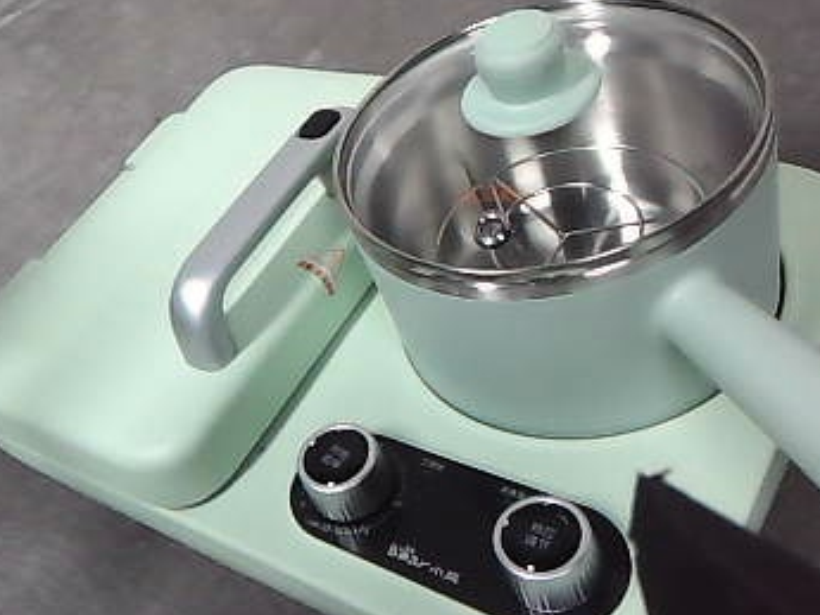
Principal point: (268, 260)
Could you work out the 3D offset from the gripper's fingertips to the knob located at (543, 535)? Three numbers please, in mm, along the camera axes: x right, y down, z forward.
(91, 63, 235)
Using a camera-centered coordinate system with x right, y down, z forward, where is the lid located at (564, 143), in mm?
(107, -42, 389)
